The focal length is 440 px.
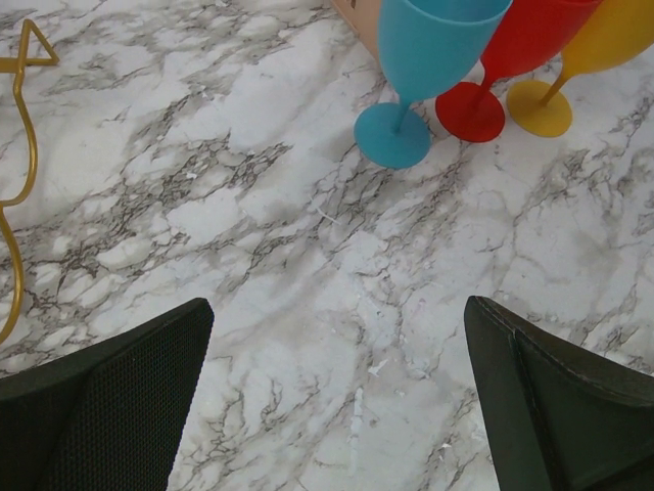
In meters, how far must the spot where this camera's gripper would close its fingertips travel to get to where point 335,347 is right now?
0.204

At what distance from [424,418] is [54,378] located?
0.296 metres

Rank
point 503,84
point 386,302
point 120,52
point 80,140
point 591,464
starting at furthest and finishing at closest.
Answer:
point 503,84 → point 120,52 → point 80,140 → point 386,302 → point 591,464

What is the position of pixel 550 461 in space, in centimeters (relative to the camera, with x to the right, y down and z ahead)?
(4.4, 4.2, 8.2)

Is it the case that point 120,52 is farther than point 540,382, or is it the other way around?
point 120,52

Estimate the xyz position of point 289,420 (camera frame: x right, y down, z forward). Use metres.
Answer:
(-0.026, 0.127, 0.321)

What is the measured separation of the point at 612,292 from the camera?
38.5 cm

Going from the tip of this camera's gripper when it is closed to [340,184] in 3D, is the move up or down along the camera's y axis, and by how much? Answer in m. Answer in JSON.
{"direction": "up", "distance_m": 0.075}

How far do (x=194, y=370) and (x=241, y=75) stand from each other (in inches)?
14.30

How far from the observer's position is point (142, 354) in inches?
4.07

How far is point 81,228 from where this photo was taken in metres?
0.362

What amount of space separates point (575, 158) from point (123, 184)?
432 millimetres

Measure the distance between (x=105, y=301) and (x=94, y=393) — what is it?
0.284 metres

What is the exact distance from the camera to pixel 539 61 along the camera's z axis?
33.5cm

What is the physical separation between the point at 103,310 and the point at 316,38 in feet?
1.080

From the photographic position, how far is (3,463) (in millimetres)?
64

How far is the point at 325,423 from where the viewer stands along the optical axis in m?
0.323

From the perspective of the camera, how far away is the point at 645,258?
40.2 cm

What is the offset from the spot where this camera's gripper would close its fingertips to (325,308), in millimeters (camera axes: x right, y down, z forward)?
(-4, 30, 206)

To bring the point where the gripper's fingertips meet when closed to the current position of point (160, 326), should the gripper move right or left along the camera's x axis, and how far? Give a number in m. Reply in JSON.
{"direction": "left", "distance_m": 0.045}

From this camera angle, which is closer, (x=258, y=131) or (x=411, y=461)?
(x=411, y=461)

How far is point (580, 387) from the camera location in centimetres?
7.2

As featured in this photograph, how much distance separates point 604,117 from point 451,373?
0.341 metres

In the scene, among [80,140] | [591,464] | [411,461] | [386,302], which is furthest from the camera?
[80,140]

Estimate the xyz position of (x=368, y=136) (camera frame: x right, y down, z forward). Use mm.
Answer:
(40, -103, 419)

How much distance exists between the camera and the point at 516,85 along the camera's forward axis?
18.30 inches

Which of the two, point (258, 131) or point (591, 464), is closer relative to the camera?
point (591, 464)
